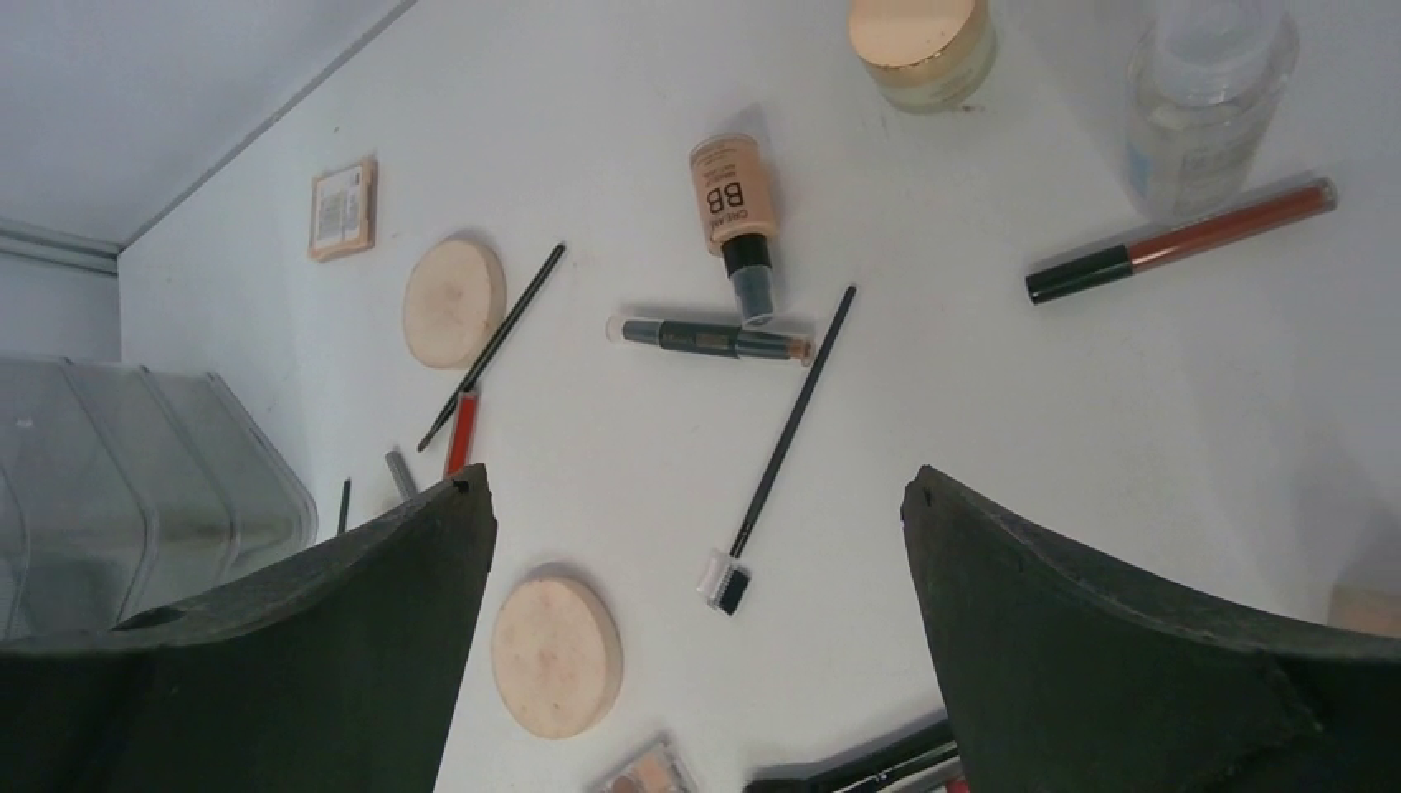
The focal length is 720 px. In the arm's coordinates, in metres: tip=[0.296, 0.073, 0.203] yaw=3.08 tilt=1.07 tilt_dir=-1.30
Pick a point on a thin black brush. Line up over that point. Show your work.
Thin black brush: pixel (722, 587)
Spot straight below the gripper: (925, 469)
Offset right in the image ≈ -0.101 m
Offset up in the image ≈ -0.060 m
Image right, in the arm's axes = (cos(yaw), sin(yaw)) = (cos(3.08), sin(3.08)) = (-0.998, 0.062)
Image up, in the arm's axes = (-sin(yaw), cos(yaw)) = (-0.062, -0.998)
Move = offset right × image right + offset up × image up = -0.101 × (-0.998, 0.062) + (-0.060) × (-0.062, -0.998) = (0.105, 0.054) m
New position = tip + move = (0.296, 0.073) + (0.105, 0.054) = (0.401, 0.127) m
Distance to move = √(0.105² + 0.054²) = 0.118 m
Lined up to begin with (within 0.02 m)? 0.118 ≥ 0.02, so no
